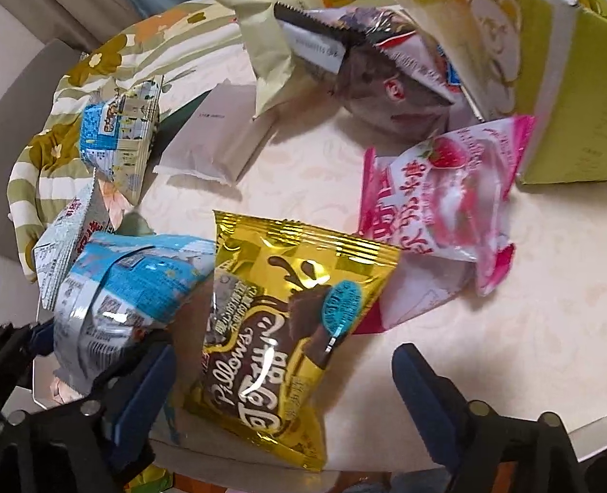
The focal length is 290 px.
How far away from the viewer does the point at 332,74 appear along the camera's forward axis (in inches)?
5.36

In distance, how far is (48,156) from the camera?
25.10 inches

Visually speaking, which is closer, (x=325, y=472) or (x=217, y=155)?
(x=325, y=472)

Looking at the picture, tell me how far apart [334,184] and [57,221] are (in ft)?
0.679

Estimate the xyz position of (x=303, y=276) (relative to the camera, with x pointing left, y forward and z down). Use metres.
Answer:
(0.000, 0.120, 0.012)

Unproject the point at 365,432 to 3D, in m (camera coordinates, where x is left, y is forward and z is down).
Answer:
(-0.032, 0.120, 0.090)

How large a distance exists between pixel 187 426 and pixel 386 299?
13.8cm

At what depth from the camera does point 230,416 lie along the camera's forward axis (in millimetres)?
108

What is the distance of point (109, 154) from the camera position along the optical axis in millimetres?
200

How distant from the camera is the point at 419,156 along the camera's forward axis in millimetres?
126

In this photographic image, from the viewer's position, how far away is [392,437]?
115 mm

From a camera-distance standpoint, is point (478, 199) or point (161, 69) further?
point (161, 69)

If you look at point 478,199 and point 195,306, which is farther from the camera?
point 195,306

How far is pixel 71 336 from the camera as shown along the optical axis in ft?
0.361

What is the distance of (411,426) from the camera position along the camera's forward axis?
0.115m

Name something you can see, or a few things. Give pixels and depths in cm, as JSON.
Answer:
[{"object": "pink strawberry bag", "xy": [439, 190], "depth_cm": 11.6}]

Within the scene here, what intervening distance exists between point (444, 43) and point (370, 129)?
0.117 meters

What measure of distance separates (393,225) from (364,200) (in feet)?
0.092
